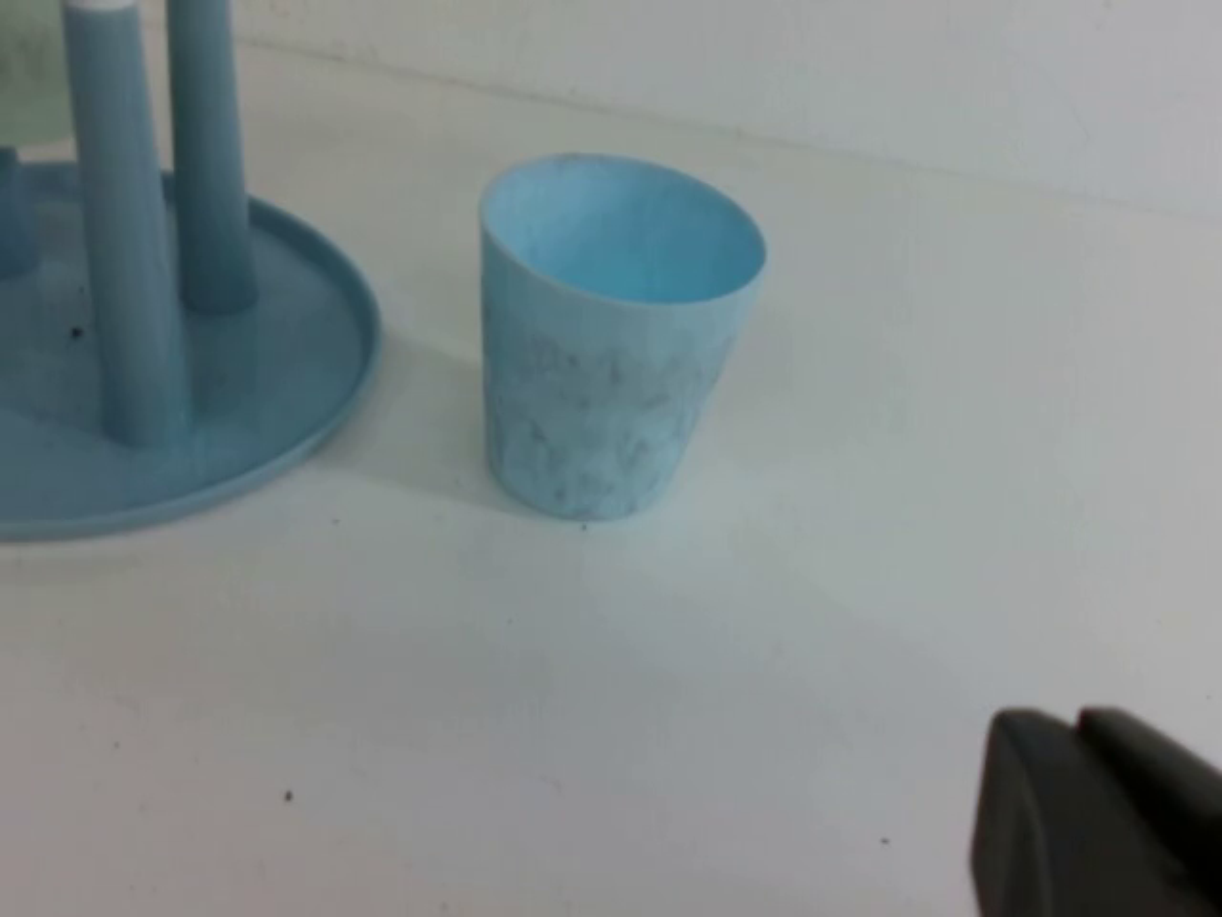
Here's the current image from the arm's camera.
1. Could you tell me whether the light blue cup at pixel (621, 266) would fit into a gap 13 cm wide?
Yes
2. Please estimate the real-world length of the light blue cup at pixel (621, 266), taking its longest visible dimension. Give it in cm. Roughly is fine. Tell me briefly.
Roughly 10 cm at its longest.
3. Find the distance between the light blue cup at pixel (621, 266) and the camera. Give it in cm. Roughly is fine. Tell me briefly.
Close to 35 cm.
